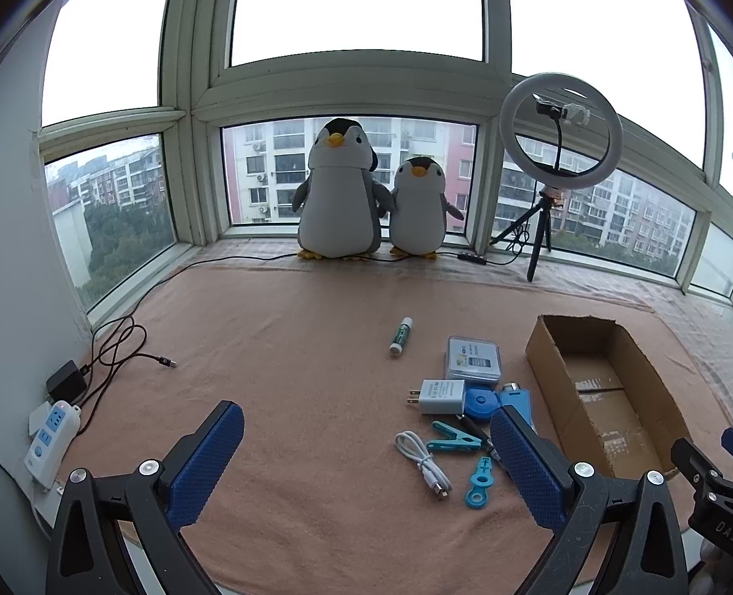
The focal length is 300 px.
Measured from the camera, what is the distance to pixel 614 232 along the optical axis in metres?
0.66

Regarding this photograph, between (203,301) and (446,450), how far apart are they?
0.46m

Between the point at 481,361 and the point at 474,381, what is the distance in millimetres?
30

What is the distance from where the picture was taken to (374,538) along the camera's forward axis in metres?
0.19

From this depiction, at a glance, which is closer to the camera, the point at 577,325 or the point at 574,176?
the point at 577,325

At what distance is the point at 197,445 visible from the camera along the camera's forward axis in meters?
0.07

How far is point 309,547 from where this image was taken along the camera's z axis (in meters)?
0.17

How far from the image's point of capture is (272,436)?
0.27m

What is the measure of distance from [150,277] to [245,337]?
0.36 metres

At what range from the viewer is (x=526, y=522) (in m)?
0.18

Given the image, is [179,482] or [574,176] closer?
[179,482]

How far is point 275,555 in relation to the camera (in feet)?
0.54

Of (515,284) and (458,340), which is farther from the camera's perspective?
(515,284)

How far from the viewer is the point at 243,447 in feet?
0.84

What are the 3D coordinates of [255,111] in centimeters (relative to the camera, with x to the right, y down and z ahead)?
(-26.2, -44.6, 57.2)

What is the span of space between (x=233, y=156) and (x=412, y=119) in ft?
1.53

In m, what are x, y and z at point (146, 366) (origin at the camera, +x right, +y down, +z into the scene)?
(-0.320, 0.095, 0.339)

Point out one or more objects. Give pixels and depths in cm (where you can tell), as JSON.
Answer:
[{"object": "blue tape measure", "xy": [480, 404], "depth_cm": 29.6}, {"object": "white charger plug", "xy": [439, 396], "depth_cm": 29.0}, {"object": "grey case", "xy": [472, 360], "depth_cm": 34.3}, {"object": "white cable", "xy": [422, 462]}, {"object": "power strip", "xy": [52, 430]}, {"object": "glue stick", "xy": [400, 334], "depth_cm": 39.7}]
